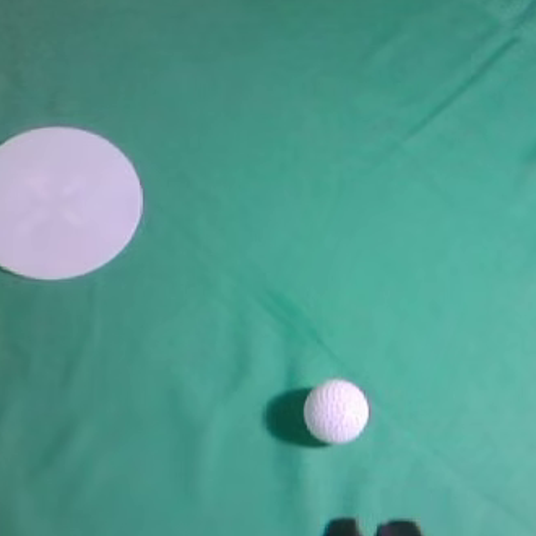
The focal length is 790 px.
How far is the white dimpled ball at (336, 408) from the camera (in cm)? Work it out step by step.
Physical size ≈ 3.9 cm
Opposite edges: (336, 380), (336, 444)
Size in the image = 444 − 380 = 64 px
Depth = focal length × physical size / size in the image = 790 × 3.9 / 64 = 48.1 cm
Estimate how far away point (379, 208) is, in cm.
59.3
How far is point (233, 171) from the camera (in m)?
0.607
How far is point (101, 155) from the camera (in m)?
0.601
